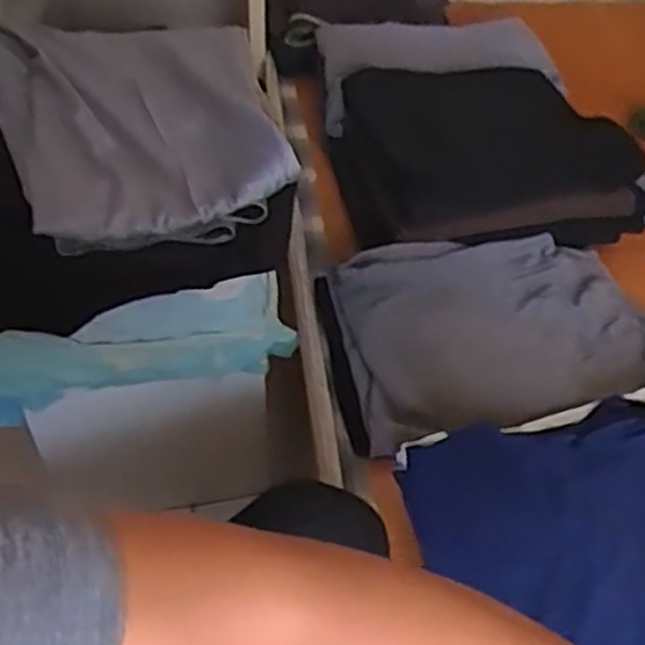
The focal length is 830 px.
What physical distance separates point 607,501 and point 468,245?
38.2 cm

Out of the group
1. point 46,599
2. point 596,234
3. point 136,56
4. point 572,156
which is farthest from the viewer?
point 572,156

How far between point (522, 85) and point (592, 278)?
1.018 ft

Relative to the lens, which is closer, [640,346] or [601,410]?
[601,410]

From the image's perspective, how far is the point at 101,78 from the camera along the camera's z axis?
894 millimetres

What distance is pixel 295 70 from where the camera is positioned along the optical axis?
1.40 meters

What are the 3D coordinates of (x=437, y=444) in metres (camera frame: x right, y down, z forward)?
(0.108, 0.115, 0.779)

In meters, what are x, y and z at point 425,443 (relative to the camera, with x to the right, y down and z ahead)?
(0.097, 0.114, 0.783)

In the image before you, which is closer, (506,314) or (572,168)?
(506,314)

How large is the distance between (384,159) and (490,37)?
36.2 centimetres

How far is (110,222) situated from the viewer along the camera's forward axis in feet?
2.52

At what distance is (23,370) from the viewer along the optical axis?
2.934ft

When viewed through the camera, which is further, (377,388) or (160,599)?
(377,388)

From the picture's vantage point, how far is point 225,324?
92.1 cm

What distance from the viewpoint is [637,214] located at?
104.6 centimetres

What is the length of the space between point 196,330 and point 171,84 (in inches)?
10.35

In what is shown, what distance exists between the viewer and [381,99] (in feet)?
3.65

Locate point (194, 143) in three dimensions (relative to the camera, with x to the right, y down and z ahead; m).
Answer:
(-0.130, -0.181, 0.844)

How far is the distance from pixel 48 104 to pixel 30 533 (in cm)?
63.4

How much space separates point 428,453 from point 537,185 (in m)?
0.58

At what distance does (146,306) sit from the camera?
865 millimetres

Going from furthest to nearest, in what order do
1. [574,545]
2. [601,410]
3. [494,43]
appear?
[494,43]
[601,410]
[574,545]

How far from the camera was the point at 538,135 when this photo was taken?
1165 mm
